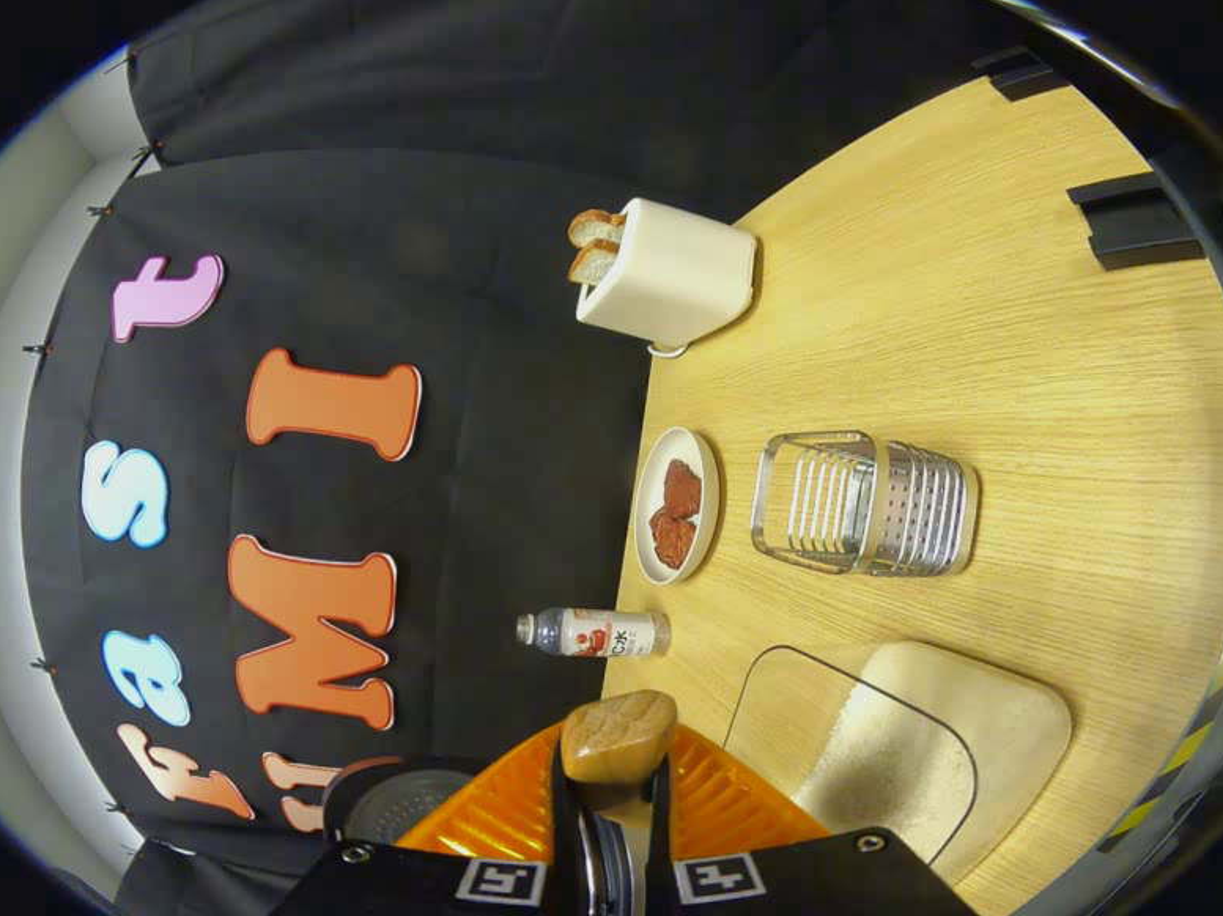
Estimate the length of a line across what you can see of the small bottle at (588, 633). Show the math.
Actual span ≈ 19.6 cm
Edge pixels: (516, 630), (669, 637)
Span in the image = √((669 - 516)² + (637 - 630)²) = 153 px
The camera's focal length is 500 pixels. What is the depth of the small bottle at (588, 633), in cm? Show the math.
Depth = focal length × actual span / span in the image = 500 × 19.6 / 153 = 64.1 cm
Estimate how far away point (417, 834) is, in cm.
7.5
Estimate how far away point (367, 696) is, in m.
0.766
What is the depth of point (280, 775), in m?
0.713
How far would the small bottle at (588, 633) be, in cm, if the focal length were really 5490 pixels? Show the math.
Depth = focal length × actual span / span in the image = 5490 × 19.6 / 153 = 703.3 cm
